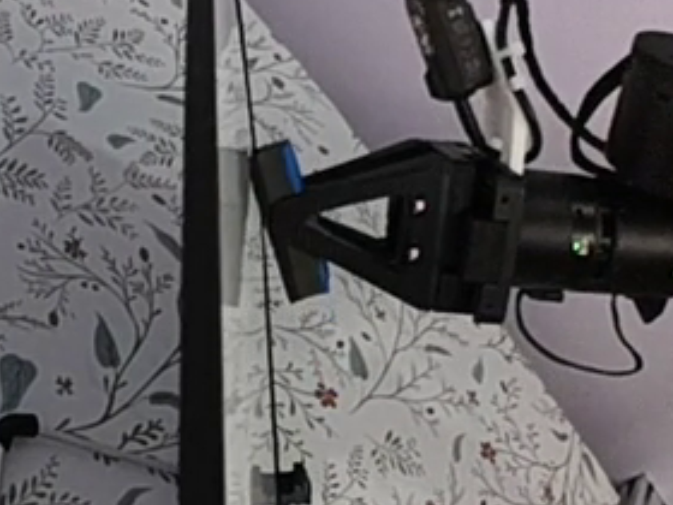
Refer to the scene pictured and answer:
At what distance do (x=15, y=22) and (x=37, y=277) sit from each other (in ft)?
0.682

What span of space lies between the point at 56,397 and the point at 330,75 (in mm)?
506

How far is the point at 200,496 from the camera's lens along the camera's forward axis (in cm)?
9.6

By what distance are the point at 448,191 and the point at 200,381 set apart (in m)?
0.251

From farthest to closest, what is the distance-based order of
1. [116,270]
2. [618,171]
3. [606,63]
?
[606,63] → [116,270] → [618,171]

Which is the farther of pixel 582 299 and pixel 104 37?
pixel 582 299

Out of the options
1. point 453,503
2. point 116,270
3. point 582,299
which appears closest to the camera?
point 116,270

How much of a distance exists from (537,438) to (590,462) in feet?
0.269

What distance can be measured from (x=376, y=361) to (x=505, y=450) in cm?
14.0

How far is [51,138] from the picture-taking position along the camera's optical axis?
1.534 ft

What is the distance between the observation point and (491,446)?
1.981 feet

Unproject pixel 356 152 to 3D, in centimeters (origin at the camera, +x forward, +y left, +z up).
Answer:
(72.3, -1.9, 8.8)

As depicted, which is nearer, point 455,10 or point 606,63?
point 455,10

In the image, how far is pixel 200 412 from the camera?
0.342 feet

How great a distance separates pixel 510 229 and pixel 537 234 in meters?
0.024

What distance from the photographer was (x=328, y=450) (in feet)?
1.570

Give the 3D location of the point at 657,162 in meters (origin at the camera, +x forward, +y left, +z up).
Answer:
(0.349, -0.144, 0.040)

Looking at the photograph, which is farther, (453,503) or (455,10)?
(453,503)

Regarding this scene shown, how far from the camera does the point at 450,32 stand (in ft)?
1.119

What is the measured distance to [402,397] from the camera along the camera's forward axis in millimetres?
560

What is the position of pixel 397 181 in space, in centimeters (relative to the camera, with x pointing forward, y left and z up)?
(35.0, -2.6, 3.0)

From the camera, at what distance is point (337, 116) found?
733mm

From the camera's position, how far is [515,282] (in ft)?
1.213
